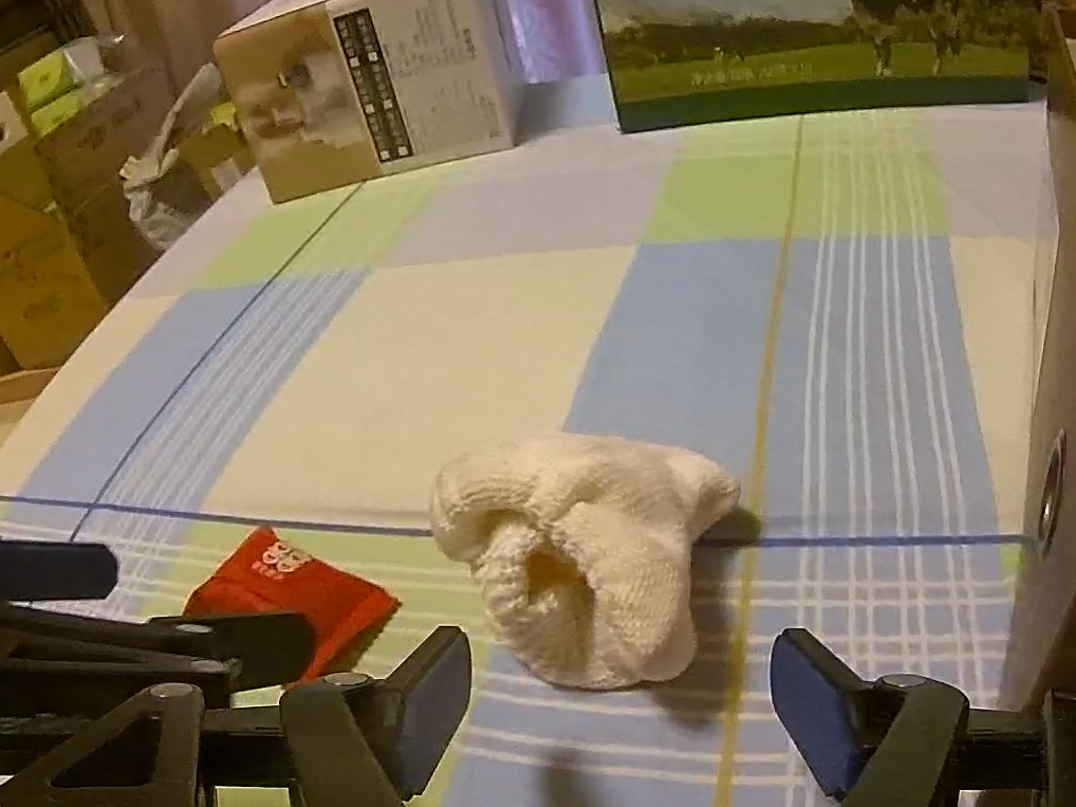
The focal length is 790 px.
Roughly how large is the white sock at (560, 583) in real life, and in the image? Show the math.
Actual span ≈ 6.6 cm
Endpoints: (536, 674), (602, 436)
Span in the image = sqrt((602 - 536)^2 + (674 - 436)^2) = 247 px
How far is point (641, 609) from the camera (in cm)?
17.1
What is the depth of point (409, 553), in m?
0.26
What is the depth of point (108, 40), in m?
1.05
